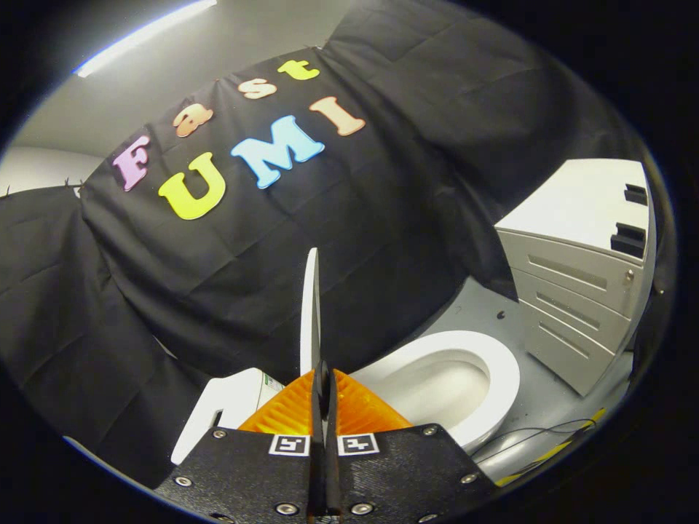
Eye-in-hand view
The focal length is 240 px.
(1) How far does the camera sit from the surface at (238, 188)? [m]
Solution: Somewhere near 0.908m.
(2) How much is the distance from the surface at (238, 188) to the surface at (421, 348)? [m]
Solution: ~0.966m
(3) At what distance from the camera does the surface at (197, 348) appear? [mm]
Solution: About 866mm from the camera.
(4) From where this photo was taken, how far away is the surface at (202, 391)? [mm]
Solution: The camera is 809mm from the surface at (202, 391).
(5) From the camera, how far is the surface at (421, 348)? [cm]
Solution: Looks like 49.0cm.
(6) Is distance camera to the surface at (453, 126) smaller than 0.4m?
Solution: No
